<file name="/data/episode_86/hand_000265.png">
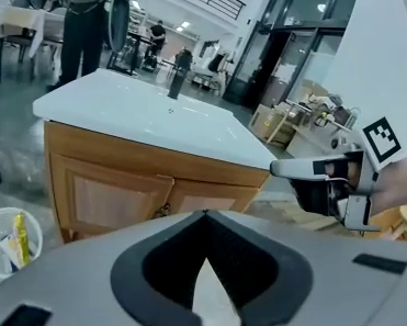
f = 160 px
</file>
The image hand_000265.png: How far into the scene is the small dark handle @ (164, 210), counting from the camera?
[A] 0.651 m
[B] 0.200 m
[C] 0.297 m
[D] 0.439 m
D
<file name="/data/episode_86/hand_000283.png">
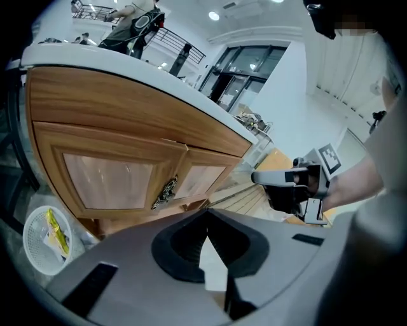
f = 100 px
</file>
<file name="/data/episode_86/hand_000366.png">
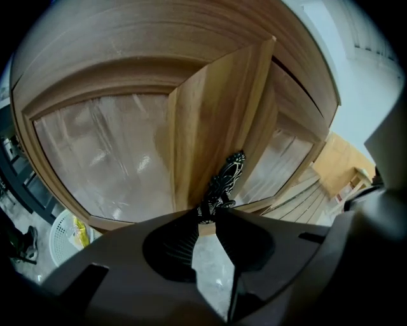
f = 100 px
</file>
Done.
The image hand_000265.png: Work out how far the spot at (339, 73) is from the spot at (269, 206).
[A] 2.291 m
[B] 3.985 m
A
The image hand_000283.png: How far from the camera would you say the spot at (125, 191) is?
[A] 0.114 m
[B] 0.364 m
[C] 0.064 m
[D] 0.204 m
D
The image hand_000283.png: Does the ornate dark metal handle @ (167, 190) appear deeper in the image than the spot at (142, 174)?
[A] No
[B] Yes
B
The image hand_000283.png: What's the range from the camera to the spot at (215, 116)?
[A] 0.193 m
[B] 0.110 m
A
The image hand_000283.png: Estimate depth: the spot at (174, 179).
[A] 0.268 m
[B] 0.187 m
A
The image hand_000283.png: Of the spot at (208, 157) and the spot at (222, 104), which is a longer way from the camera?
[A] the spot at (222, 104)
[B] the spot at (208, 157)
A
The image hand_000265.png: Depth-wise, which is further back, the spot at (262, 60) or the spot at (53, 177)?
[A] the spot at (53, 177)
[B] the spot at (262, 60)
B
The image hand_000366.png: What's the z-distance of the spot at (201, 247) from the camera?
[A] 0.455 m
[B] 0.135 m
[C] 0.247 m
A
